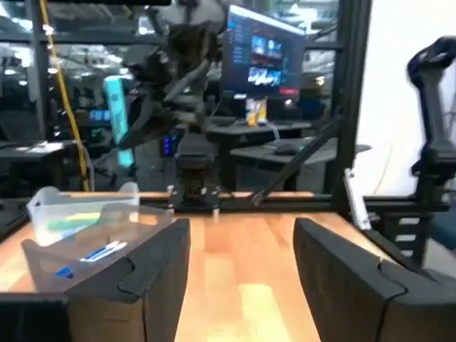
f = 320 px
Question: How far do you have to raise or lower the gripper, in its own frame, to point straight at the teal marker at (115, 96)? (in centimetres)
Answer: Up by 1.4 cm.

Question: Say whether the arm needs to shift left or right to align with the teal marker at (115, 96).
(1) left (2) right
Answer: 1

